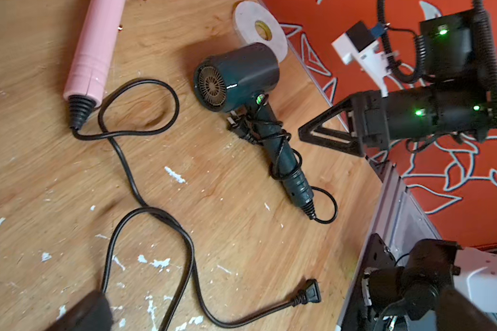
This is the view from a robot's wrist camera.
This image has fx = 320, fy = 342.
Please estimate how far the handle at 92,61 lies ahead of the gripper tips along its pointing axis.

About 30.5 centimetres

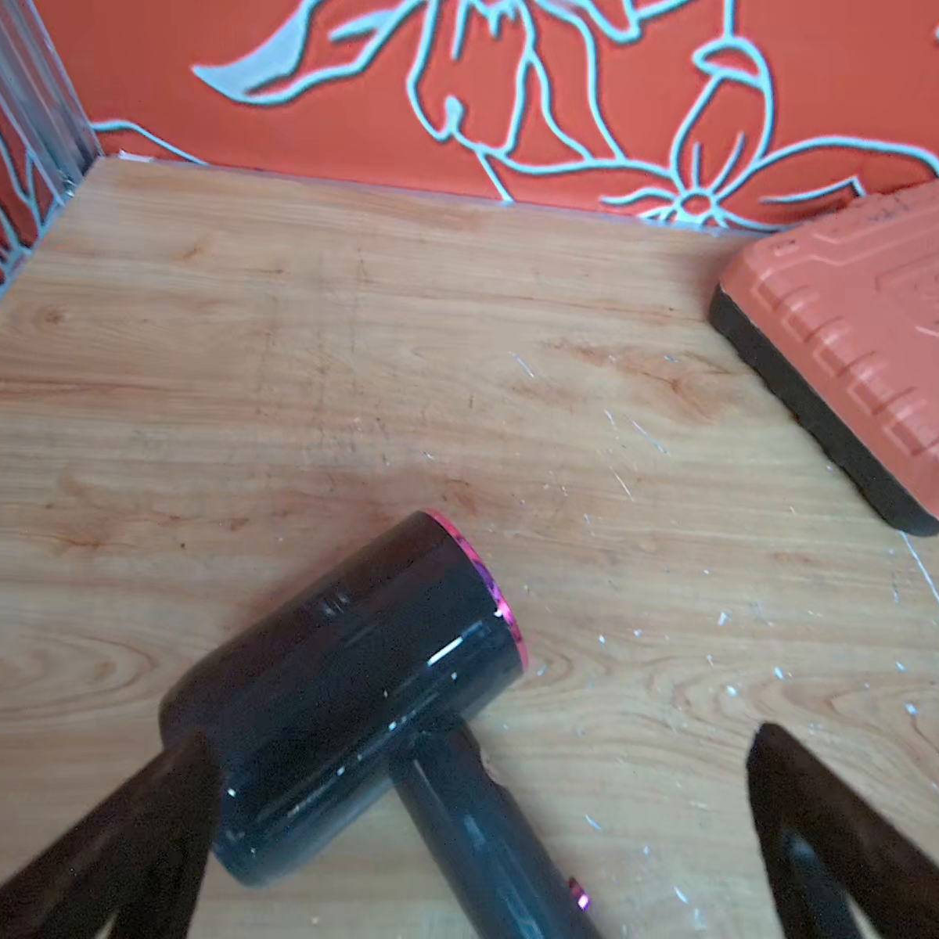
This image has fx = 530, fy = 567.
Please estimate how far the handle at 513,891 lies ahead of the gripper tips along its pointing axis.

About 2.5 centimetres

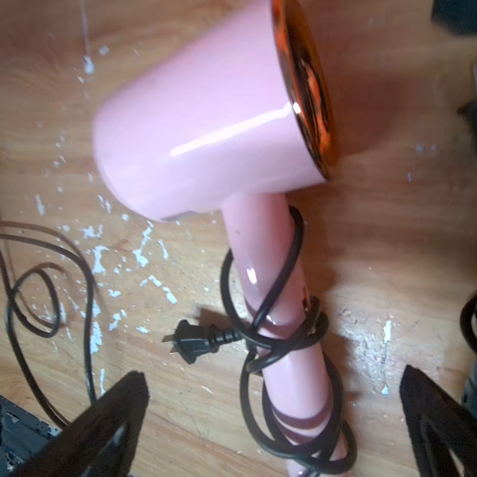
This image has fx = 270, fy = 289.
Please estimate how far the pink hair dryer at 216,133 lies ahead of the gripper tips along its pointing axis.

About 4.8 centimetres

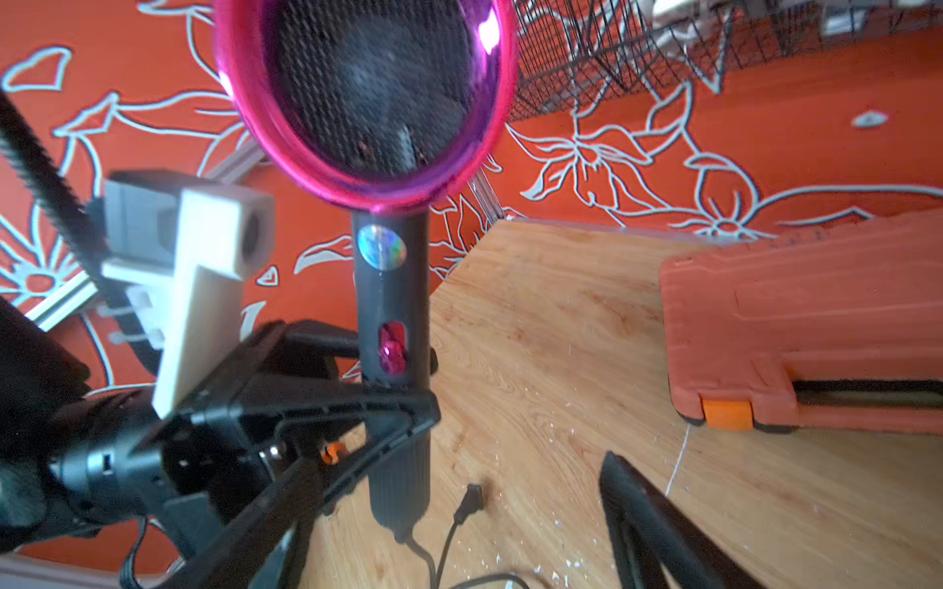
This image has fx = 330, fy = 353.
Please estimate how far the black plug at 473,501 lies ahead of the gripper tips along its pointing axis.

About 18.9 centimetres

